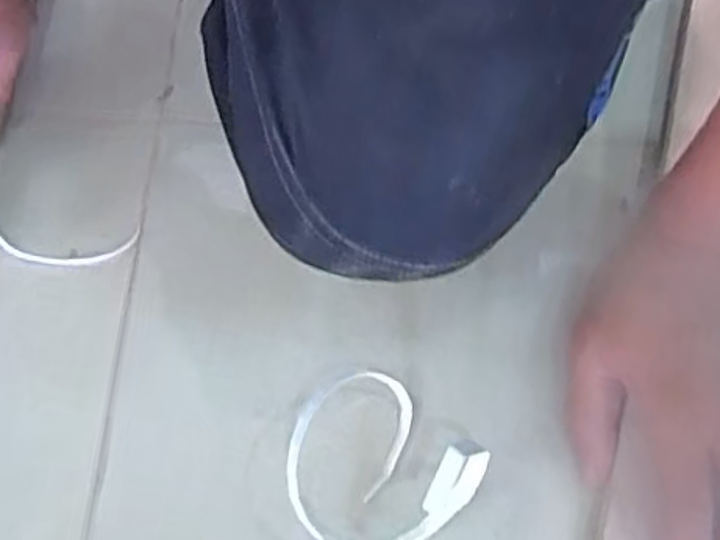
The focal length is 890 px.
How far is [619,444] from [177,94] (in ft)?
0.941

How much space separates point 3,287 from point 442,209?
23.0cm

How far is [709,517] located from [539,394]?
8.9cm

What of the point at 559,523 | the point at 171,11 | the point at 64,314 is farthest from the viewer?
the point at 171,11

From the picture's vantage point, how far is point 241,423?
1.375ft

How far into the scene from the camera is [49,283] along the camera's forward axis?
0.438m

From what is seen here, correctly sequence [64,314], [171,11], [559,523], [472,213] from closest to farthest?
[472,213]
[559,523]
[64,314]
[171,11]

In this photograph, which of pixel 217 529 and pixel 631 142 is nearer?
pixel 217 529

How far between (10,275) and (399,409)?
0.659 feet

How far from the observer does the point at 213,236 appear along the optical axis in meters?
0.448

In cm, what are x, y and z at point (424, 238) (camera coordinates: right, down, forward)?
(2.5, -1.2, 34.2)

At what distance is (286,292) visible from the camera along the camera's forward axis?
43.4 centimetres

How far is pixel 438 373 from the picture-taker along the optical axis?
42.1 centimetres

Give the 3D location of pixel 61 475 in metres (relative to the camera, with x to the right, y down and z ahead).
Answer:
(-0.136, 0.094, 0.408)

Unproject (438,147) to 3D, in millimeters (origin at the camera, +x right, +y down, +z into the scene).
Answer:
(29, -45, 325)

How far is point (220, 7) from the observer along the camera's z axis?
0.377 metres

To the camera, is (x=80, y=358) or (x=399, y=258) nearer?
(x=399, y=258)

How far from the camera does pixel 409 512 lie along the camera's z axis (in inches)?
15.70

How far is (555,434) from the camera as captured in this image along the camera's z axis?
40.4 centimetres

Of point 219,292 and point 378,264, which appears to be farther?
point 219,292

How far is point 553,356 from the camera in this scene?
1.377ft

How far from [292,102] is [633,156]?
0.206m
